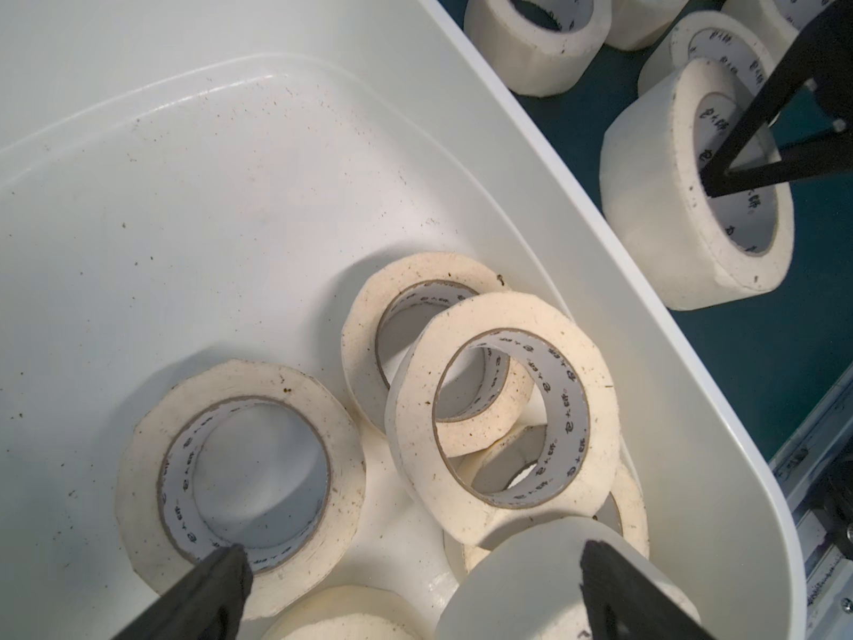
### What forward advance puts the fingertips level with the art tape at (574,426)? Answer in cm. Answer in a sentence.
Counting only the direction the gripper points, the art tape at (574,426) is ahead of the jaw tips by 8.2 centimetres.

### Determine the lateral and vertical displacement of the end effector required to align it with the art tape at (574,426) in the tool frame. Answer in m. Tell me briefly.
Move the gripper 0.080 metres right and 0.035 metres down.

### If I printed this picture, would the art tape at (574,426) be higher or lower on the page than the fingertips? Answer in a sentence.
In the picture, the art tape at (574,426) appears higher than the fingertips.

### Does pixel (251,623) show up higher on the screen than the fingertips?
No.

